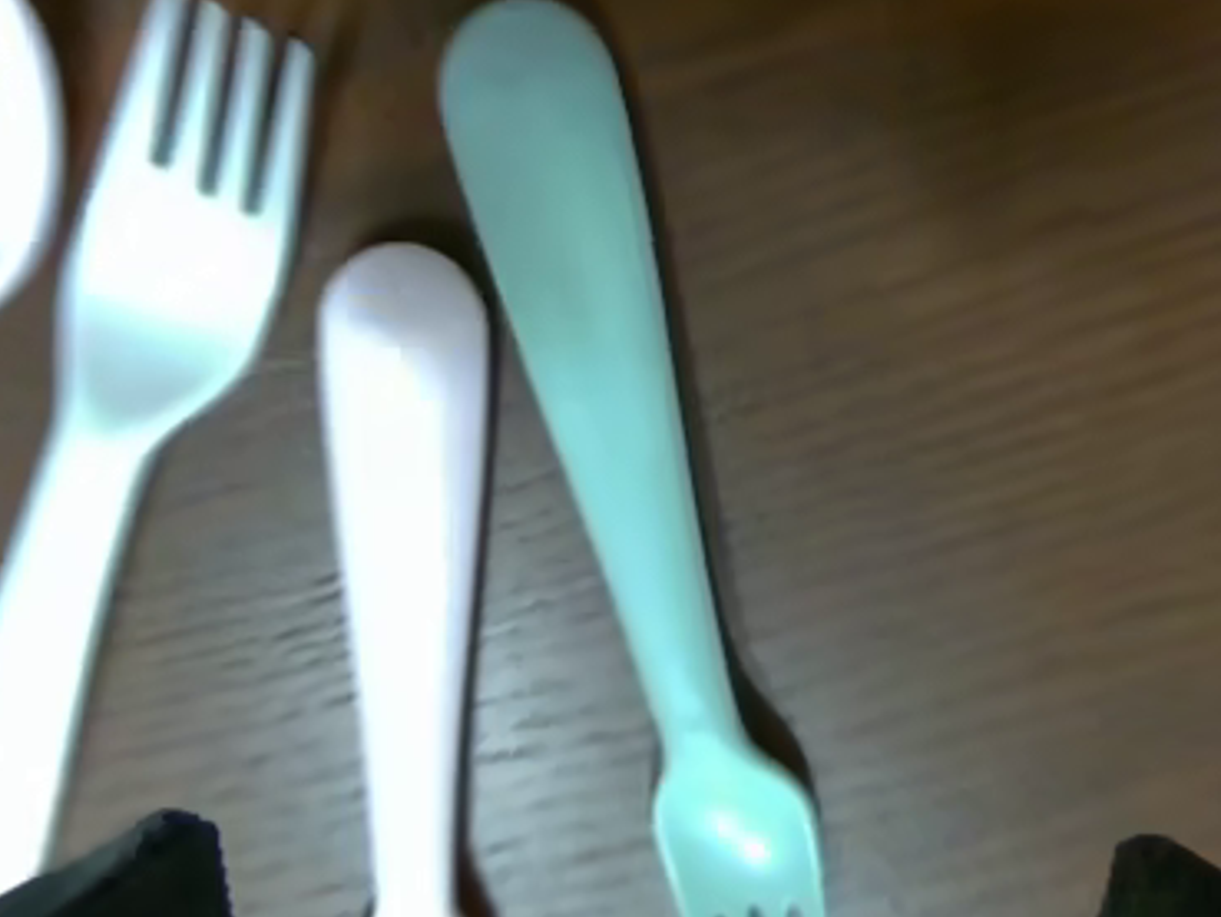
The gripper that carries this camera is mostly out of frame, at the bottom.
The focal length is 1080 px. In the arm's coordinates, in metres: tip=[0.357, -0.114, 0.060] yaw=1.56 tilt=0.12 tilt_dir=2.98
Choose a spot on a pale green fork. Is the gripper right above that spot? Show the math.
Pale green fork: pixel (630, 488)
Going straight down, the gripper lands at: (649, 621)
Offset right in the picture ≈ -0.003 m
Offset up in the picture ≈ 0.020 m
Picture right, in the arm's axes = (cos(yaw), sin(yaw)) = (cos(1.56), sin(1.56)) = (0.011, 1.000)
Picture up, in the arm's axes = (-sin(yaw), cos(yaw)) = (-1.000, 0.011)
Move = offset right × picture right + offset up × picture up = -0.003 × (0.011, 1.000) + 0.020 × (-1.000, 0.011) = (-0.020, -0.003) m
New position = tip + move = (0.357, -0.114) + (-0.020, -0.003) = (0.337, -0.117) m
Length of the move = √((-0.020)² + (-0.003)²) = 0.02022 m
Lined up (within 0.02 m)? 0.02022 ≥ 0.02, so no
